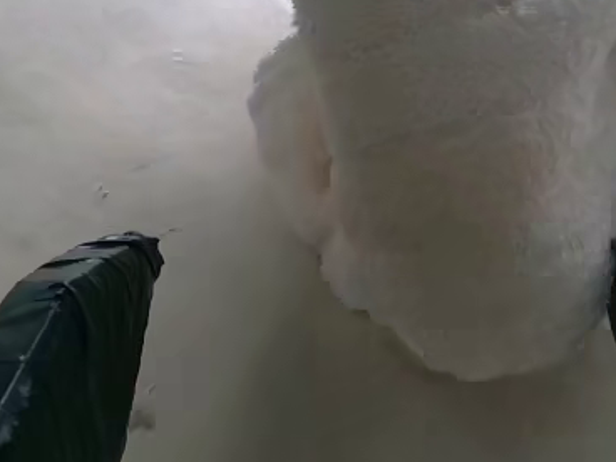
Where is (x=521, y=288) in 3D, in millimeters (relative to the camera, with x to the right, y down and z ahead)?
(29, 8, 90)

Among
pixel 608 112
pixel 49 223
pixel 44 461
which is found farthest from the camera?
pixel 49 223

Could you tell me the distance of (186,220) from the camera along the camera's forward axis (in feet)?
0.47

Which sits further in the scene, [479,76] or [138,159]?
[138,159]

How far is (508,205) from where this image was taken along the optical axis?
8.4 centimetres

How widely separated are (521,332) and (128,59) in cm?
13.1

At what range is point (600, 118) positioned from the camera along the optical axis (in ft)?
0.28

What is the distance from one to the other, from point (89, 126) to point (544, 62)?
117 millimetres

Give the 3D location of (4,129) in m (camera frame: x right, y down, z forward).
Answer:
(-0.075, -0.025, 0.161)

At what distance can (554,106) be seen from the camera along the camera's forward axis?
81mm

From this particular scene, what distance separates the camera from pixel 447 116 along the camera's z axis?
0.09 metres

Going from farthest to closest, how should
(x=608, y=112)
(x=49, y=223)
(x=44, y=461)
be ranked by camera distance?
(x=49, y=223)
(x=608, y=112)
(x=44, y=461)

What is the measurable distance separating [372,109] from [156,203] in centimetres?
7.3

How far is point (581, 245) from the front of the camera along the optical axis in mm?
86

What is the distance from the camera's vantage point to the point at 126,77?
174 mm

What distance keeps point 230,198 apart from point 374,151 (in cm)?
6.3

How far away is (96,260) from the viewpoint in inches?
3.36

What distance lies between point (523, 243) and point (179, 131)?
0.10 metres

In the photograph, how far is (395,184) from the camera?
9.2 cm

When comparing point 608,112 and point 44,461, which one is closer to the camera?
point 44,461

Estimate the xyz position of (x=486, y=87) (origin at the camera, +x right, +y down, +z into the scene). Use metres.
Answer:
(0.023, -0.018, 0.082)

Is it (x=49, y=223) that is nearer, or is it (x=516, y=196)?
(x=516, y=196)

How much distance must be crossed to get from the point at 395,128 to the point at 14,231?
9.3cm
